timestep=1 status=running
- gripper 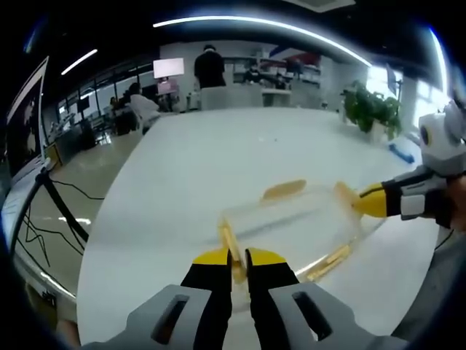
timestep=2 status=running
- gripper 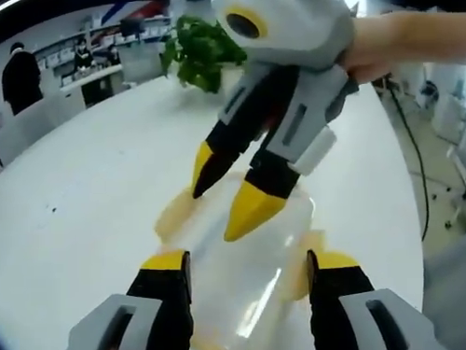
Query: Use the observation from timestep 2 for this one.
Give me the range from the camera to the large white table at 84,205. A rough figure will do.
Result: Maybe 1 foot.
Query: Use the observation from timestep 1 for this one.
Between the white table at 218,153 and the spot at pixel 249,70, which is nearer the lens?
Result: the white table at 218,153
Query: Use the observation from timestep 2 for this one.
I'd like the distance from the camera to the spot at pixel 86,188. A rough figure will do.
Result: 1 foot or so.
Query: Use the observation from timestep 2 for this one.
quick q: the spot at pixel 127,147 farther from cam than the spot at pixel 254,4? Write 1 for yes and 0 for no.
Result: 1
